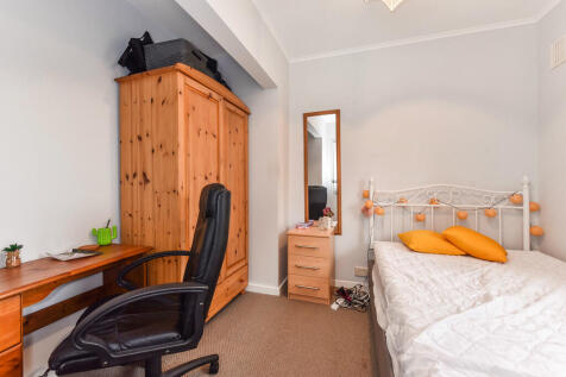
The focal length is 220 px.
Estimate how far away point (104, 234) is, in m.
1.59
